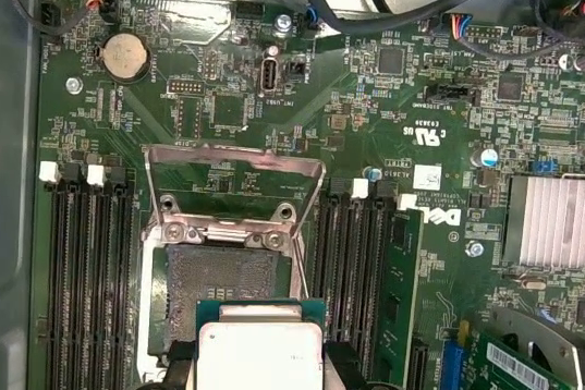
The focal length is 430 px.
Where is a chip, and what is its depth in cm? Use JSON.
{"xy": [511, 83], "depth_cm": 20.4}
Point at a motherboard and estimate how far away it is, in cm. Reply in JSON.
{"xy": [412, 159], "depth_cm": 20.7}
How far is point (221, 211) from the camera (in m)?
0.21
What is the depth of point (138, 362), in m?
0.21
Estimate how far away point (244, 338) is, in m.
0.14
